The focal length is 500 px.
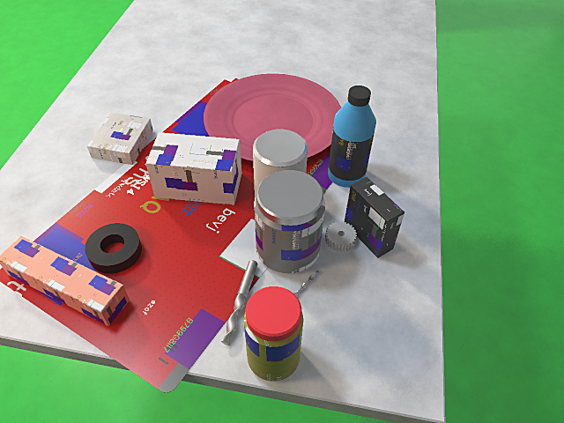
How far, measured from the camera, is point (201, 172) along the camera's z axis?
697 mm

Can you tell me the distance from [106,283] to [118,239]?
0.312 ft

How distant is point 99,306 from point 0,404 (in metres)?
0.975

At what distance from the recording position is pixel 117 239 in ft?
2.264

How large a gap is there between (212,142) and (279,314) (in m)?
0.320

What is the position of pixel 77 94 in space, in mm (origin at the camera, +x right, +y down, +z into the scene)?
(-375, -214, 913)

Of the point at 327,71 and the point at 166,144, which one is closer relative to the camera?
the point at 166,144

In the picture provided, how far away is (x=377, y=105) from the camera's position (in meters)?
0.905

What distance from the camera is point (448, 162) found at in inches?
75.92

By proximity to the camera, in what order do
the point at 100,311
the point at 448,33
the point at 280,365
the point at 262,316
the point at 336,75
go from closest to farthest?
the point at 262,316 → the point at 280,365 → the point at 100,311 → the point at 336,75 → the point at 448,33

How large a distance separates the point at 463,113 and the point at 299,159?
1688 millimetres

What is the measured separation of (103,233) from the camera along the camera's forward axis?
682 mm

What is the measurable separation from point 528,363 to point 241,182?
1.094 metres

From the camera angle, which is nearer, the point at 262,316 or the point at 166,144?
the point at 262,316

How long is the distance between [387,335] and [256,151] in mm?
287

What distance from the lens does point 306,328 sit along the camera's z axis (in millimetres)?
616

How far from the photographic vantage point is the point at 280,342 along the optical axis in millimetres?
499

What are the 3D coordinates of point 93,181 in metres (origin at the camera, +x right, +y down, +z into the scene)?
(-0.292, -0.047, 0.773)

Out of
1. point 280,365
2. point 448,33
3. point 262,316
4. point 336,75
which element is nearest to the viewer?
point 262,316

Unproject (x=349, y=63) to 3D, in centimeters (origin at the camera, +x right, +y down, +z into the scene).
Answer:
(13.4, -29.5, 99.2)

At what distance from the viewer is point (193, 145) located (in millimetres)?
720

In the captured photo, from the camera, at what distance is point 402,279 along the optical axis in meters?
0.664
